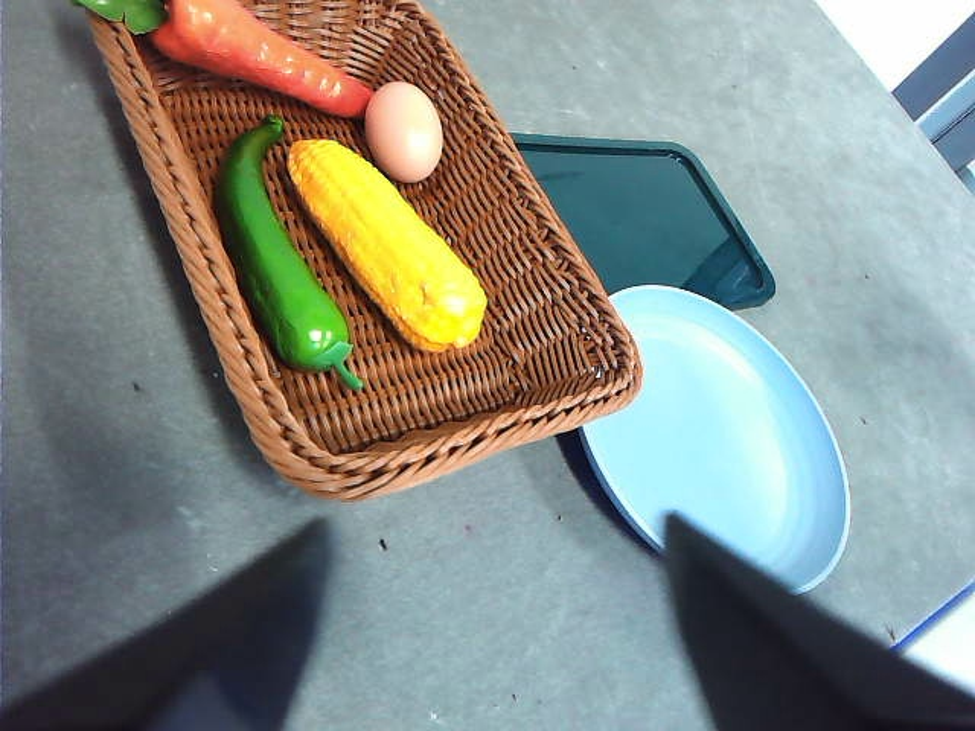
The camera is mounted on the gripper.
Give me the width of the pink ball located at 404,128, please. Measure in cm.
Answer: Approximately 4.3 cm
How much distance lies between the pink ball located at 404,128 and the carrot located at 261,46, point to point? Measure in cm.
Answer: Approximately 8.1 cm
In three-dimensional space, how far apart are the desk located at 459,611 and the basket located at 587,399? Measure in cm.
Answer: Approximately 11.1 cm
